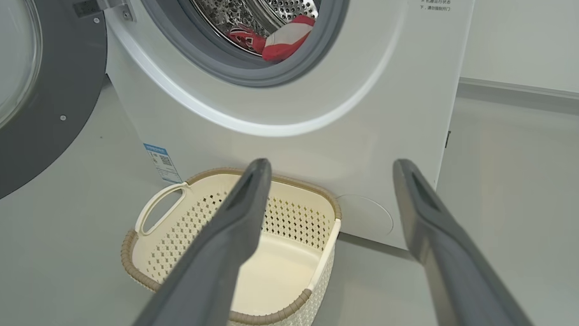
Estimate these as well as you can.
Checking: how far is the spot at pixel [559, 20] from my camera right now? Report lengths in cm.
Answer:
70.3 centimetres.
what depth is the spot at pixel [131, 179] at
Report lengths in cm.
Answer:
82.1 centimetres.
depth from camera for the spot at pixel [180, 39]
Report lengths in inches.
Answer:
19.5 inches.
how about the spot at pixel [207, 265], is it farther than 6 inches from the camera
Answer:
No.
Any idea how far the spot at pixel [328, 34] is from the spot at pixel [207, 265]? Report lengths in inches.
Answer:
14.0 inches.
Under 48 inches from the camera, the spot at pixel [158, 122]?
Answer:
Yes.
